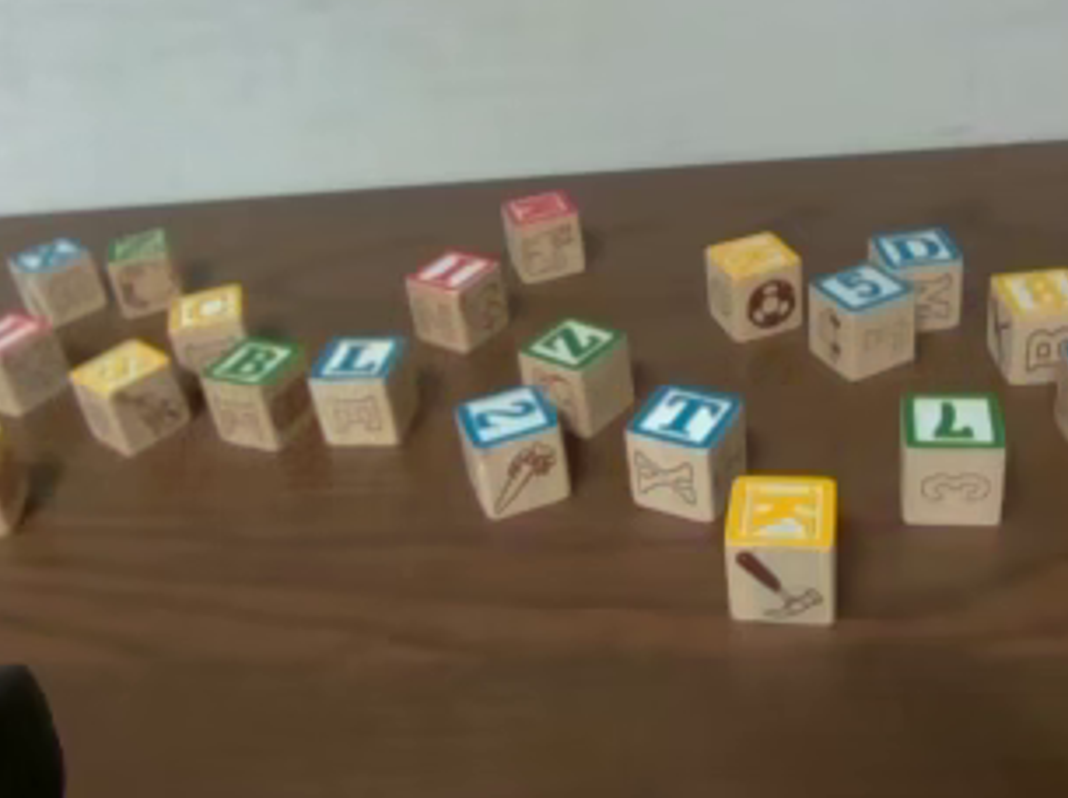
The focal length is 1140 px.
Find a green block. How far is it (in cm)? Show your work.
Position in the image: (943, 418)
Endpoints: (905, 420), (999, 420)
Size in the image = 999 - 905 = 94 px
Physical size ≈ 2.8 cm
Distance from the camera = focal length * physical size / size in the image = 1140 * 2.8 / 94 = 34.0 cm
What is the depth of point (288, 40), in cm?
60.3
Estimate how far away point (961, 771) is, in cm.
27.8
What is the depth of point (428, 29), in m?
0.59
